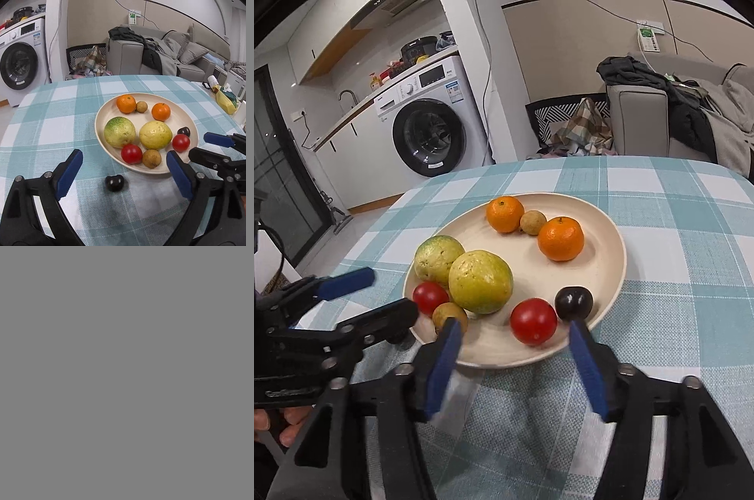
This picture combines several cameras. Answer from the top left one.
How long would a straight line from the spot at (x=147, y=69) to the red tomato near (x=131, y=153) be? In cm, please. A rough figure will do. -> 94 cm
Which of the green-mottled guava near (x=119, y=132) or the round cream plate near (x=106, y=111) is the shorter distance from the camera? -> the green-mottled guava
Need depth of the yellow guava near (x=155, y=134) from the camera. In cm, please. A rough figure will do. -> 16 cm
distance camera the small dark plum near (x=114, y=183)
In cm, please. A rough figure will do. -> 13 cm
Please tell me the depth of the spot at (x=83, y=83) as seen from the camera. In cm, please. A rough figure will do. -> 35 cm
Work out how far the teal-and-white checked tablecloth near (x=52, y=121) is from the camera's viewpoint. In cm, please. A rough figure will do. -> 22 cm
